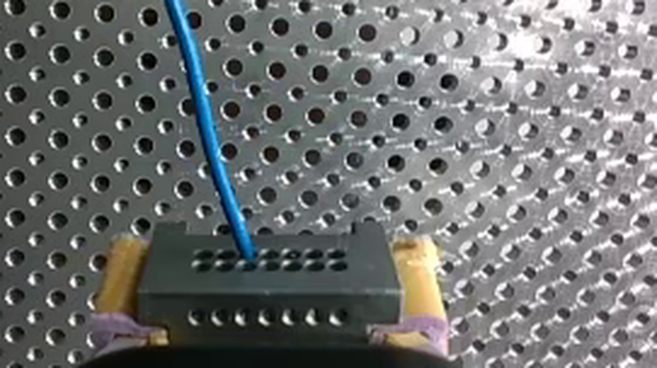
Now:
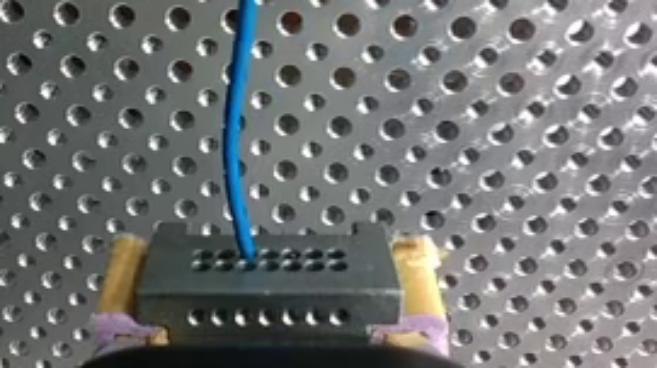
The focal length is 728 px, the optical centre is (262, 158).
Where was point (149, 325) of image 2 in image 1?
moved
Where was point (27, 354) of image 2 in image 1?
out of view
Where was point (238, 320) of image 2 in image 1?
moved
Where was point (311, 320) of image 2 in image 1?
moved
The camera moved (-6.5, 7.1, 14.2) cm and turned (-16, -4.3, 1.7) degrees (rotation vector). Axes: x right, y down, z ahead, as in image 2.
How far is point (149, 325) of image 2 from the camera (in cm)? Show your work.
Match in image 1: it moved, so can't triangulate
Depth ≈ 11.9 cm
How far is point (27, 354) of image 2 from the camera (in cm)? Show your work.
Match in image 1: out of view, so can't triangulate
Depth ≈ 34.2 cm
